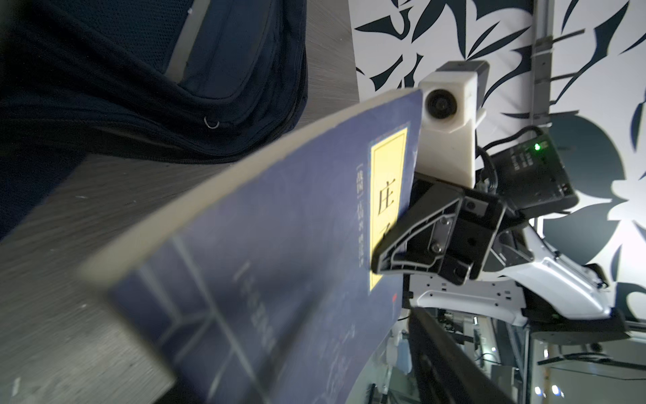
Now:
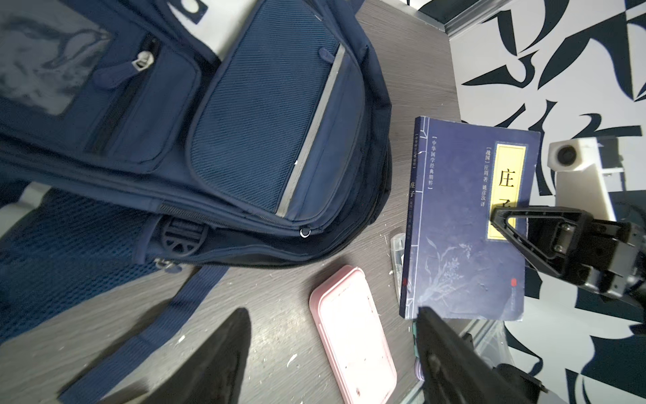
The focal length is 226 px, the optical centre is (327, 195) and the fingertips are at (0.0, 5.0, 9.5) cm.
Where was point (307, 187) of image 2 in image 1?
[210, 54]
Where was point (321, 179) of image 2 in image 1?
[229, 50]
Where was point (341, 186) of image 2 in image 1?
[256, 70]
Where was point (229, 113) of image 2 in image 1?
out of view
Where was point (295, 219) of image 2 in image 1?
[197, 93]
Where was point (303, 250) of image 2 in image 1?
[210, 145]
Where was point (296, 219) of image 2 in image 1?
[197, 92]
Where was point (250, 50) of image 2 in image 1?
out of view
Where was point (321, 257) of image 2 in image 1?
[235, 157]
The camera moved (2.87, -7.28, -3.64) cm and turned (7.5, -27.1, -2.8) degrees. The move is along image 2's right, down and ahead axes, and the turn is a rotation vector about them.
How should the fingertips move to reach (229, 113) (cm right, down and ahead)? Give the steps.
Match in image 1: out of view, so can't triangulate
Depth ≈ 21.3 cm
Right of the camera ≈ -9.3 cm
Down from the camera ≈ -7.2 cm
Offset = (right, down, depth) − fingertips = (-9.3, -7.2, 21.3) − (0.0, 5.0, 9.5) = (-9.3, -12.2, 11.8) cm
Would the fingertips close on that exact spot? no
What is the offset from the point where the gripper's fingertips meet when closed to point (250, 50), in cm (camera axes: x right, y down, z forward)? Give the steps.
Match in image 1: out of view, so can't triangulate
Depth ≈ 22.8 cm
Right of the camera ≈ -7.8 cm
Down from the camera ≈ -13.7 cm
Offset = (right, down, depth) − fingertips = (-7.8, -13.7, 22.8) − (0.0, 5.0, 9.5) = (-7.8, -18.7, 13.3) cm
Would the fingertips close on that exact spot? no
